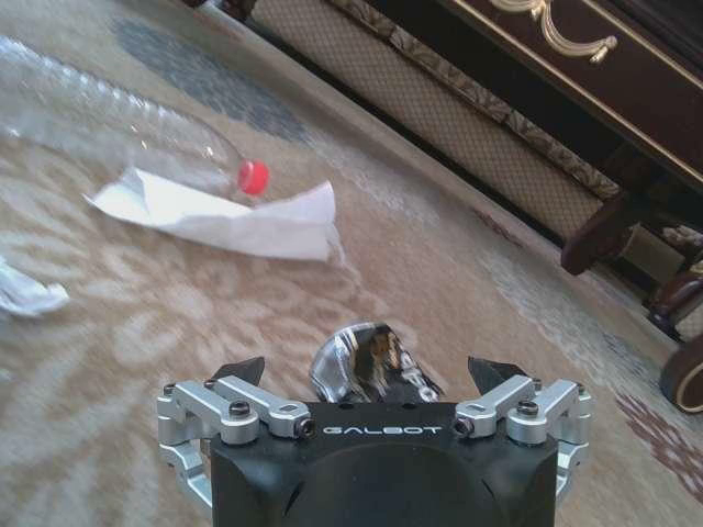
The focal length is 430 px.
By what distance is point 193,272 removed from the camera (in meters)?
0.302

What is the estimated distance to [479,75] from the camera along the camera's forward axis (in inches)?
54.37

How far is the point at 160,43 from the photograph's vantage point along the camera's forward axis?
2.530ft

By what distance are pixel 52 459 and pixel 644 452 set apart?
0.610 m

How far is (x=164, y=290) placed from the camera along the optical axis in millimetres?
271

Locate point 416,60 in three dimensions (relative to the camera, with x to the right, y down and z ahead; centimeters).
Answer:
(27.4, -80.6, 167.8)

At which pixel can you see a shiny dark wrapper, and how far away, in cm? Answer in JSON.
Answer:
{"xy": [363, 368], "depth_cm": 24.9}

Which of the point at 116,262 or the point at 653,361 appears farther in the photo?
the point at 653,361

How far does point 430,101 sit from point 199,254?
5.334 ft

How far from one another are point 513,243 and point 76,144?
3.753 ft

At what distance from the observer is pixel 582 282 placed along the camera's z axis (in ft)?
4.666

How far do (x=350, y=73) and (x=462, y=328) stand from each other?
1529mm

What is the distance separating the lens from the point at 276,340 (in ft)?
0.966

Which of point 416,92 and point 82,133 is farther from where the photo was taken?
point 416,92

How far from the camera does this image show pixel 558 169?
5.708 feet

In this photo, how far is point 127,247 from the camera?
28.3 centimetres

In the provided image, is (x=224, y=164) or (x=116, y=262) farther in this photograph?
(x=224, y=164)

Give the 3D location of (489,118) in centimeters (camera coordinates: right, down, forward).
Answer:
(57.1, -59.6, 171.9)

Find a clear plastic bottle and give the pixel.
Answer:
[121, 114]
